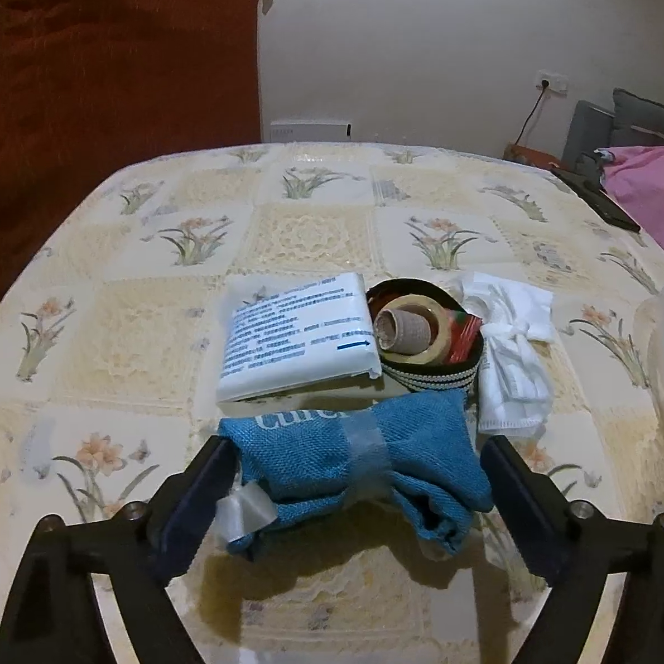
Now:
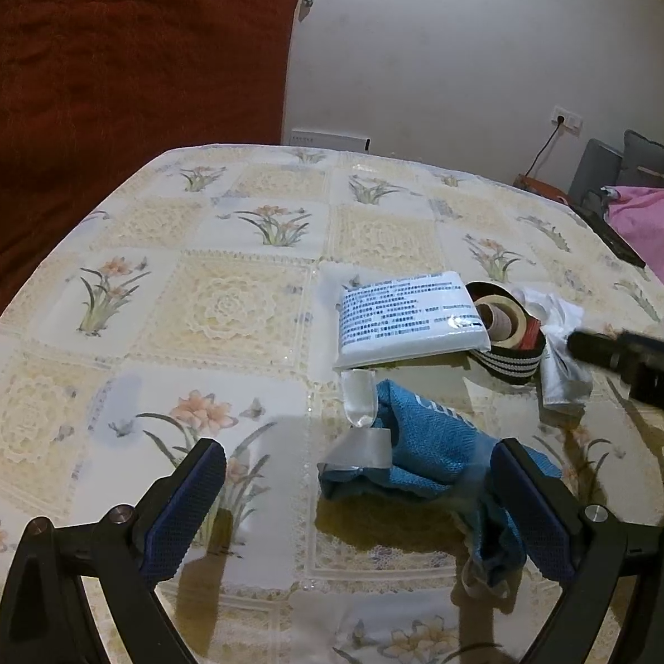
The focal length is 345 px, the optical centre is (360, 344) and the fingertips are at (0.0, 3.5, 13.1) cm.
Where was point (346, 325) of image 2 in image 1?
[226, 353]
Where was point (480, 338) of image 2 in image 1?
[368, 360]
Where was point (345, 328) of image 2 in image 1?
[225, 357]
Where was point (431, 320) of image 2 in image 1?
[308, 342]
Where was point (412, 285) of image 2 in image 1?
[297, 298]
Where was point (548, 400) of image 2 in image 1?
[485, 424]
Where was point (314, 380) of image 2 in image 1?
[198, 416]
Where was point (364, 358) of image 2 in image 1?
[242, 391]
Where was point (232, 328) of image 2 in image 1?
[132, 364]
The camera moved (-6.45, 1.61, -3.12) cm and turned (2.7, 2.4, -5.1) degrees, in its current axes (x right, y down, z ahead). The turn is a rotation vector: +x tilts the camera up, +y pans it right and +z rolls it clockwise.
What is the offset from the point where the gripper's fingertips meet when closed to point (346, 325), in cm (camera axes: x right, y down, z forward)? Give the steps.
In image 1: (226, 353)
Lens distortion: small
Corrected for the turn = (226, 353) rotated by (-2.7, -2.4, 5.1) degrees = (208, 357)
Parallax in x = 208 - 346 = -138 px
Pixels from centre = 208 - 360 = -152 px
Depth = (focal length · move right - pixels from centre · move ahead) / parallax = (345 · (-6.45) - (-152) · (-3.12)) / (-138) = (-2225.25 - 474.24) / (-138) = -2699.49 / (-138) = 19.6 cm
Right of the camera = (x - centre x) · depth / focal length = (346 - 360) · 19.6 / 345 = -0.8 cm
Down from the camera = (y - centre y) · depth / focal length = (325 - 344) · 19.6 / 345 = -1.1 cm
Offset = (right, down, depth) - fingertips = (-0.8, -1.1, 19.6) - (0.0, 3.5, 13.1) = (-0.8, -4.6, 6.5) cm
Between the fingers? no
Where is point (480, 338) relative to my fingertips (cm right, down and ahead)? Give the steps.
In image 1: (368, 360)
Lens distortion: small
Corrected for the turn = (368, 360) rotated by (-2.7, -2.4, 5.1) degrees = (351, 376)
Parallax in x = 351 - 480 = -129 px
Pixels from centre = 351 - 360 = -9 px
Depth = (focal length · move right - pixels from centre · move ahead) / parallax = (345 · (-6.45) - (-9) · (-3.12)) / (-129) = (-2225.25 - 28.08) / (-129) = -2253.33 / (-129) = 17.5 cm
Right of the camera ≈ 6.3 cm
Down from the camera ≈ -0.3 cm
Offset = (right, down, depth) - fingertips = (6.3, -0.3, 17.5) - (0.0, 3.5, 13.1) = (6.3, -3.8, 4.4) cm
Between the fingers? no
